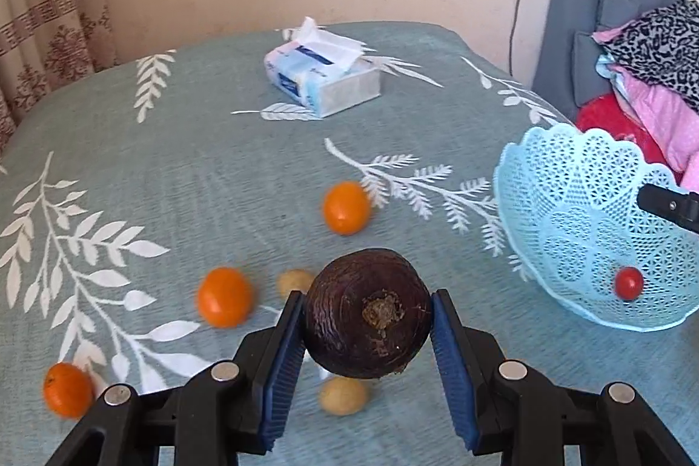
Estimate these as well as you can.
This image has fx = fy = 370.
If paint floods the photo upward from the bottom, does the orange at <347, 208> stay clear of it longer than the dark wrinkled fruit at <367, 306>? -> Yes
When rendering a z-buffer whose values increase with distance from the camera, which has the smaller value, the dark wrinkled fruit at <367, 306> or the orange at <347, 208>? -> The dark wrinkled fruit
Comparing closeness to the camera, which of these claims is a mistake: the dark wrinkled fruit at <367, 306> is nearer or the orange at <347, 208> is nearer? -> The orange is nearer
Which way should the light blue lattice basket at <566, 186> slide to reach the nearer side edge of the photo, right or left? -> Right
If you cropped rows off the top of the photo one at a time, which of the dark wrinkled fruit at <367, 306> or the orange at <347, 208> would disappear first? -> The orange
